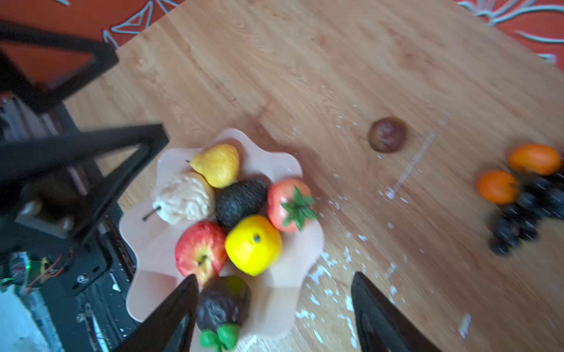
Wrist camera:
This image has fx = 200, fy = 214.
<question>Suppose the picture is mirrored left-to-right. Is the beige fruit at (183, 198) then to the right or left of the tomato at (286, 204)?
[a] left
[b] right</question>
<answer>[b] right</answer>
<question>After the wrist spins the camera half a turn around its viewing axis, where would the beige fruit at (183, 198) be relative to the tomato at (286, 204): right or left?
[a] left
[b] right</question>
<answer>[b] right</answer>
